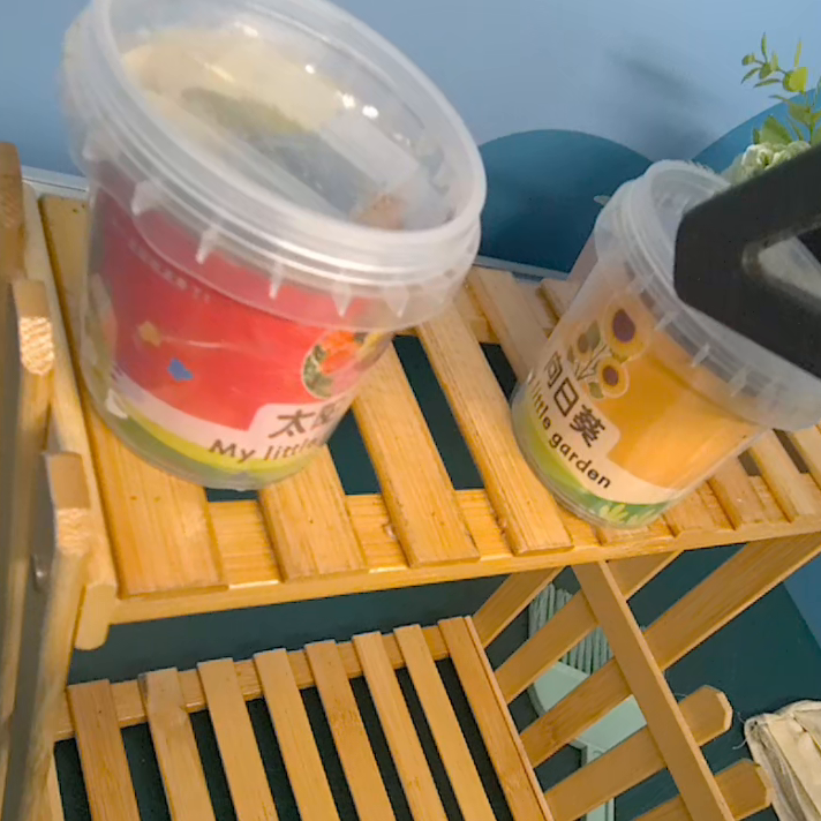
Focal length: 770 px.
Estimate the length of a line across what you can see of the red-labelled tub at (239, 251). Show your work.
Physical span ≈ 6.5 cm
Edges: (89, 229), (485, 197)
Apparent span = √((485 - 89)² + (229 - 197)²) = 397 px
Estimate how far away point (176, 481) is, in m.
0.16
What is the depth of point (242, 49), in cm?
13.1
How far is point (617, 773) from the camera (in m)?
0.41
